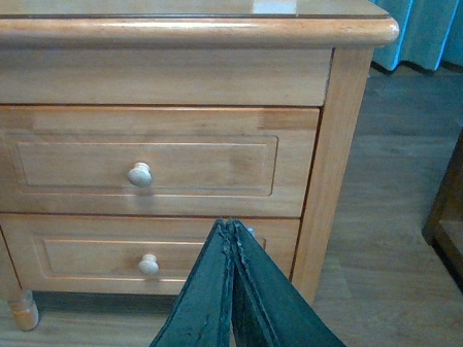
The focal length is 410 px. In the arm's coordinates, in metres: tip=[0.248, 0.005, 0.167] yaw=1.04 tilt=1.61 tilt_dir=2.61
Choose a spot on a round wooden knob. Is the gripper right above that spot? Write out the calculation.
Round wooden knob: at (140, 175)
Where the gripper would land: below the picture
Offset right in the picture ≈ -0.061 m
Offset up in the picture ≈ 0.290 m
Picture right, in the arm's axes = (cos(yaw), sin(yaw)) = (cos(1.04), sin(1.04)) = (0.506, 0.862)
Picture up, in the arm's axes = (-sin(yaw), cos(yaw)) = (-0.862, 0.506)
Move = offset right · picture right + offset up · picture up = -0.061 · (0.506, 0.862) + 0.290 · (-0.862, 0.506) = (-0.281, 0.094) m
New position = tip + move = (0.248, 0.005) + (-0.281, 0.094) = (-0.033, 0.099) m
Distance to move = √((-0.281)² + 0.094²) = 0.296 m
Lined up (within 0.02 m)? 0.296 ≥ 0.02, so no
